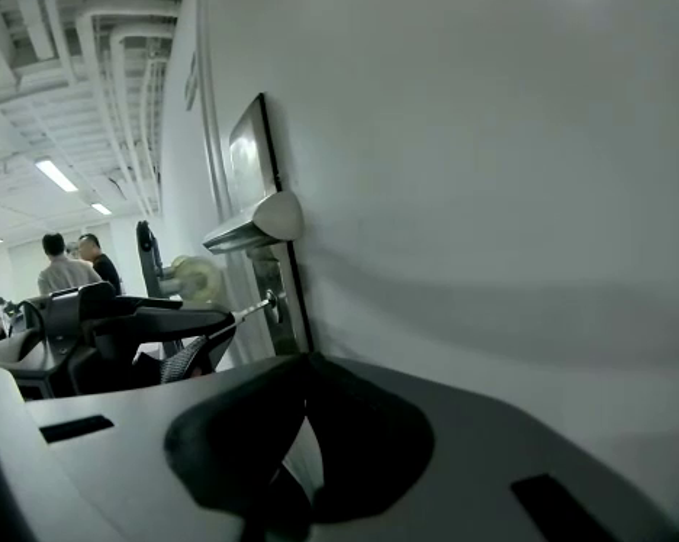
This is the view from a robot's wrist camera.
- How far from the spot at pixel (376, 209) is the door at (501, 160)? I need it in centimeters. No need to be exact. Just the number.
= 6
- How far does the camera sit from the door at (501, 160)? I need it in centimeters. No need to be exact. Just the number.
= 7
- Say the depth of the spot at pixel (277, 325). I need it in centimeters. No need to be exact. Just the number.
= 22
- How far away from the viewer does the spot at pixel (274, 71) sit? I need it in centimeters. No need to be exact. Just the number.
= 13
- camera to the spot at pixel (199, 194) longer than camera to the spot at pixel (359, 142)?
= yep
